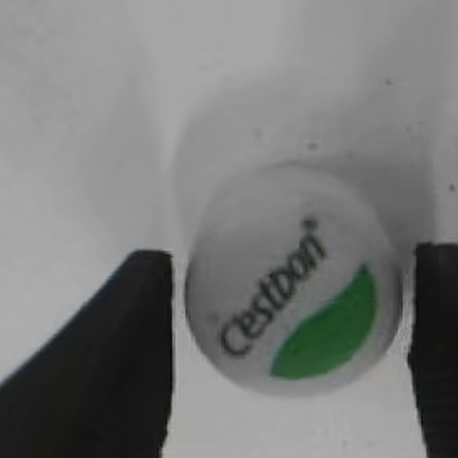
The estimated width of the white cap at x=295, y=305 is 3.0 cm.
